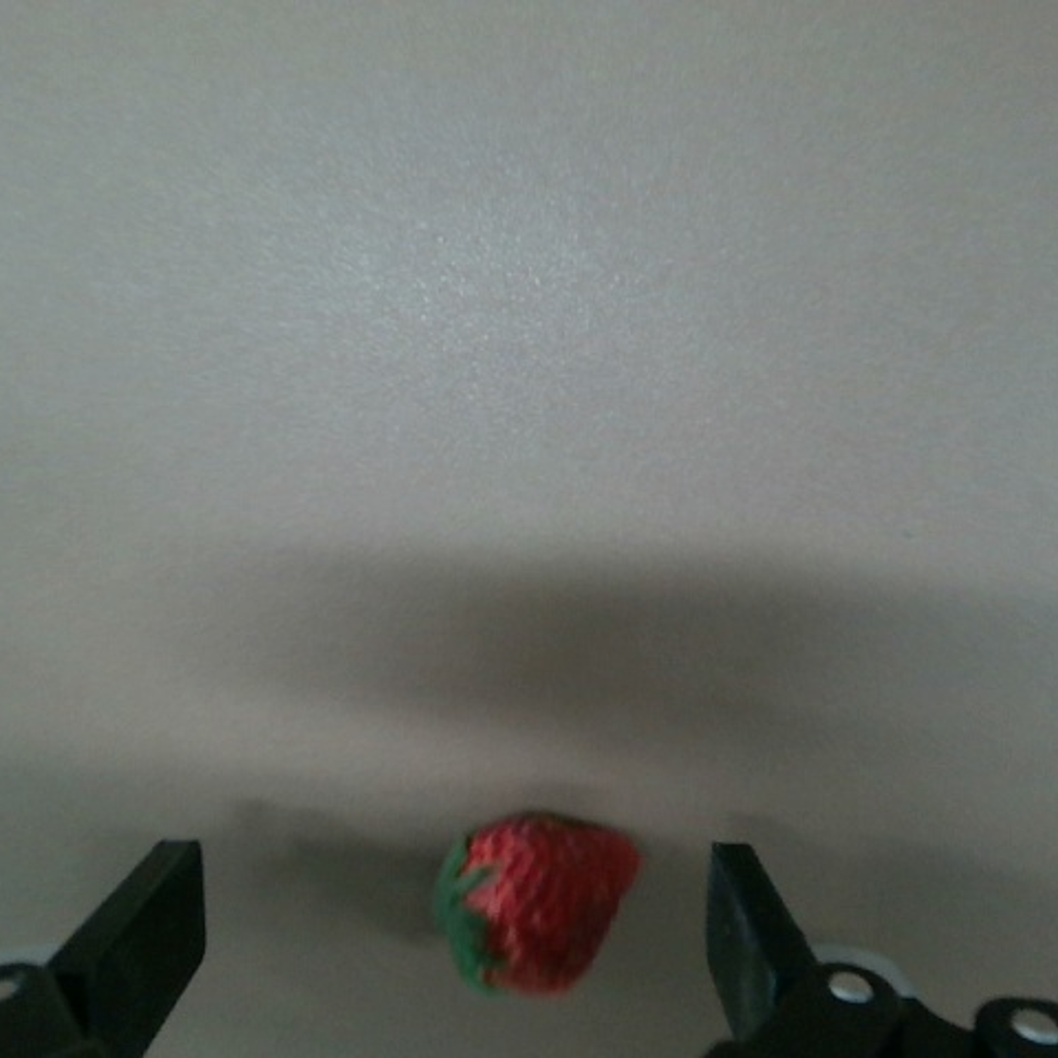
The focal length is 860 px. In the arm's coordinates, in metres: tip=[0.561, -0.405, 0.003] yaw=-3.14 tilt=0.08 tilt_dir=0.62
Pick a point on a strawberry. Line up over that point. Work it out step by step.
Strawberry: at (532, 887)
Spot straight below the gripper: (457, 861)
Error right in the picture ~ 0.014 m
Error up in the picture ~ 0.002 m
Picture right, in the arm's axes = (cos(yaw), sin(yaw)) = (cos(-3.14), sin(-3.14)) = (-1.000, -0.002)
Picture up, in the arm's axes = (-sin(yaw), cos(yaw)) = (0.002, -1.000)
Move = error right * picture right + error up * picture up = 0.014 * (-1.000, -0.002) + 0.002 * (0.002, -1.000) = (-0.014, -0.002) m
Target = tip + move = (0.561, -0.405) + (-0.014, -0.002) = (0.547, -0.407) m
Length of the move = sqrt((-0.014)**2 + (-0.002)**2) = 0.014 m
Lined up before moving (within 0.02 m)? 0.014 < 0.02, so yes
